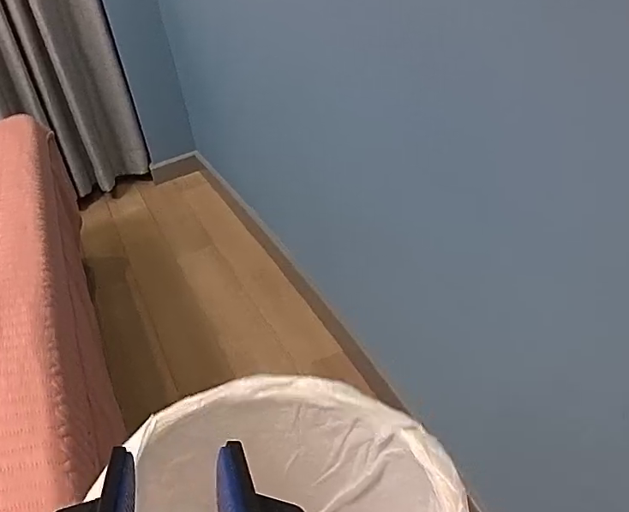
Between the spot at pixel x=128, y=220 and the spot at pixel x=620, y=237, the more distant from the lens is the spot at pixel x=128, y=220.
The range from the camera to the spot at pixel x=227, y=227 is 152.0 centimetres.
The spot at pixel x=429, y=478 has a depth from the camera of 31.3 centimetres.
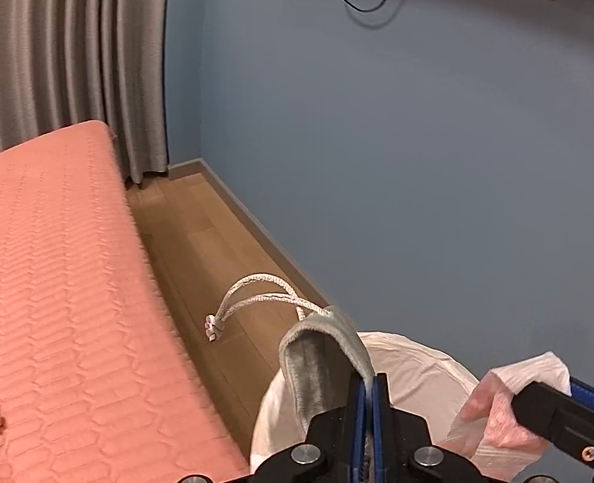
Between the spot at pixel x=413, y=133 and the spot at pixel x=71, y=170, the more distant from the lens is the spot at pixel x=71, y=170.
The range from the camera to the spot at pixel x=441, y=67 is 53.0 centimetres.
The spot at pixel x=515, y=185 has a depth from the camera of 47.6 centimetres.
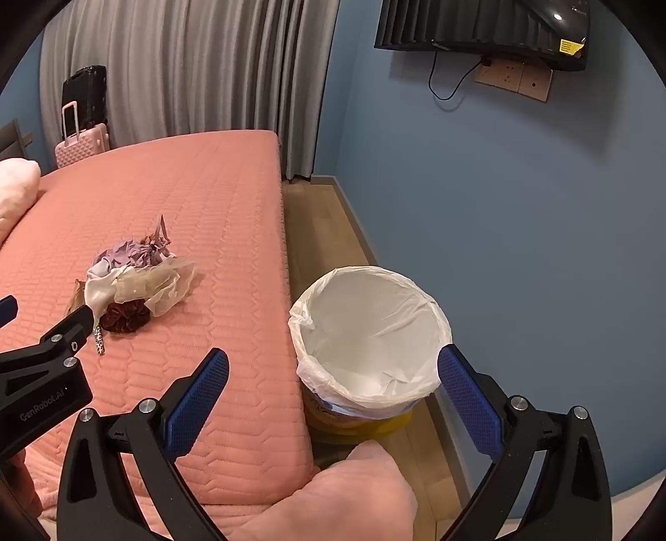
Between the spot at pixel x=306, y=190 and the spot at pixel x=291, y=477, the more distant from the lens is the spot at pixel x=306, y=190.
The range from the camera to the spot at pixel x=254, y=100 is 130.2 centimetres.
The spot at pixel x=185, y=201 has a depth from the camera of 56.7 centimetres.
